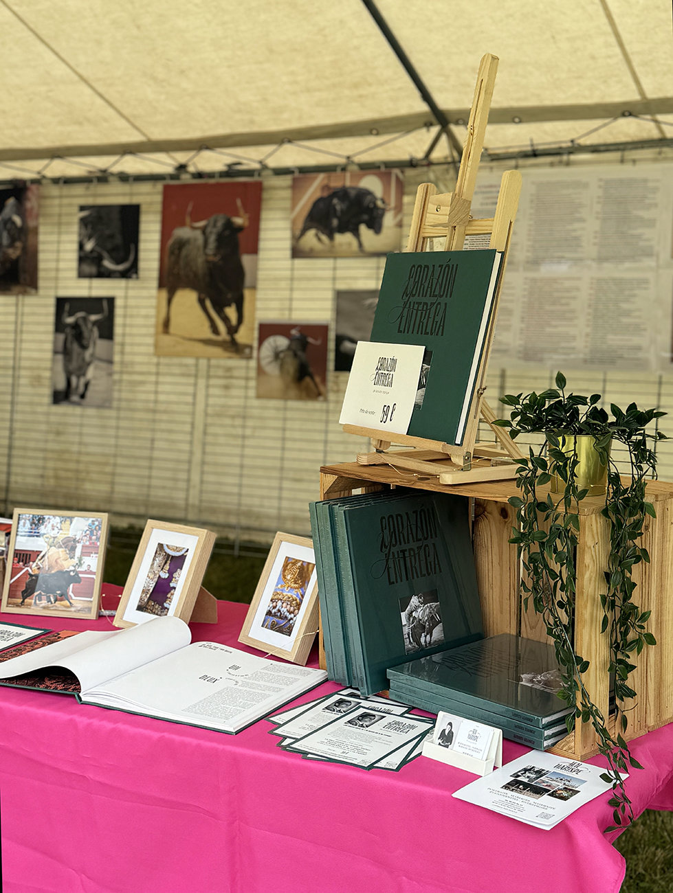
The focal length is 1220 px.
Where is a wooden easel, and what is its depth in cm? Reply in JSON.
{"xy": [454, 231], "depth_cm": 181.2}
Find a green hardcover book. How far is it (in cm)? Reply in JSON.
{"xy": [407, 580], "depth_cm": 170.7}
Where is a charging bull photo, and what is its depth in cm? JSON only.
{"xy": [208, 270], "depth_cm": 426.0}
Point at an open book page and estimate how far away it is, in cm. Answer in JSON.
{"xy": [206, 686], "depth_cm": 171.3}
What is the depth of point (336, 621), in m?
1.679
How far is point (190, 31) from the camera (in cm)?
307.2
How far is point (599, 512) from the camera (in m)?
1.515
